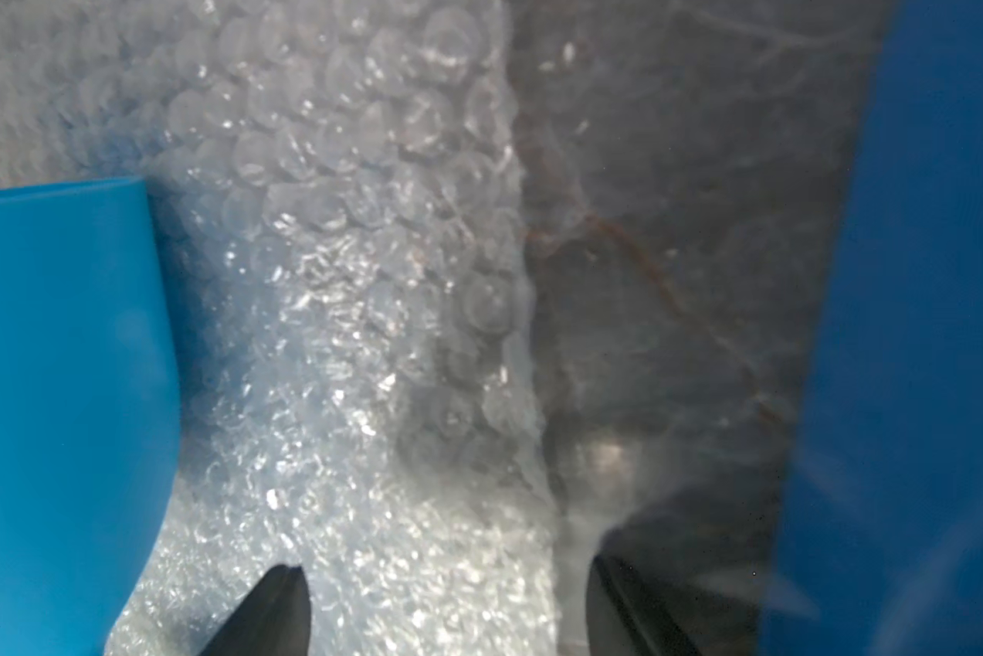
| the bubble wrap @ 208,12 ahead of fingertips along the tool axis | 5cm |
| Gripper-view vertical move to the bubble wrap @ 208,12 | Up |
| the bubble wrap @ 208,12 lateral position vs fingertips | Left: 5cm |
